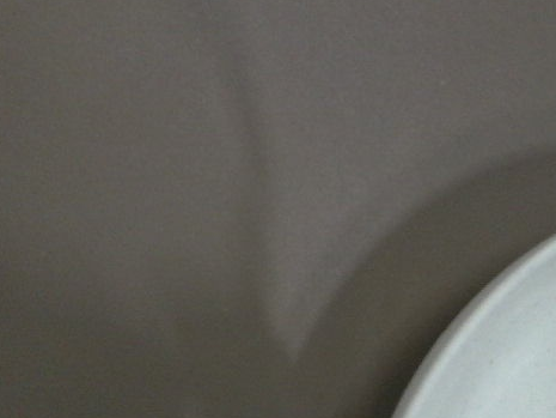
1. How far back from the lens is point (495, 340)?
0.158 m
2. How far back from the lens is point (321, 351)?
0.156 m
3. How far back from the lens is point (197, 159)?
0.141 m
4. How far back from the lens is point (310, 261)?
0.152 m
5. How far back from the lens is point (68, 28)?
0.131 m
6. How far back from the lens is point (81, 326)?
0.140 m
